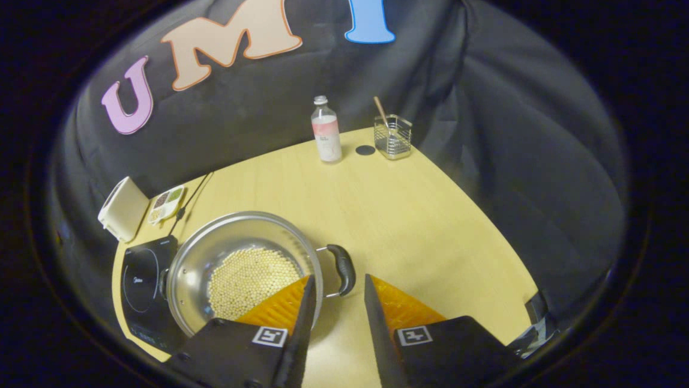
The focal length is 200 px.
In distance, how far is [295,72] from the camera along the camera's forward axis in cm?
42.6

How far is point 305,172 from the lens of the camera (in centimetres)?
49.4

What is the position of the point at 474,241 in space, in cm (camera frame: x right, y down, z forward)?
(24.5, 9.7, 29.2)

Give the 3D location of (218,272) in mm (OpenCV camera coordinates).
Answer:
(-238, 167, 278)

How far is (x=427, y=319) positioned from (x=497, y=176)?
77.4 cm

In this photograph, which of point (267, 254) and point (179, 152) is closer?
point (267, 254)

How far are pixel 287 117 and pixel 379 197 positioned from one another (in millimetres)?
393

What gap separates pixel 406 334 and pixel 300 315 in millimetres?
55

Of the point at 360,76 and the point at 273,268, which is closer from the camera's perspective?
the point at 273,268

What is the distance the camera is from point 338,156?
505 millimetres

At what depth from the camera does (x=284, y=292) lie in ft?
0.349

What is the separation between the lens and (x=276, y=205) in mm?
413

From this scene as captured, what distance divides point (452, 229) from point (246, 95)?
0.629m

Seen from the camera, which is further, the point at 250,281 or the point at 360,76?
the point at 360,76

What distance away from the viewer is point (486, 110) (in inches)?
19.70

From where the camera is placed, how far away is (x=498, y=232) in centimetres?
29.4

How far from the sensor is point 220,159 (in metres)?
0.545
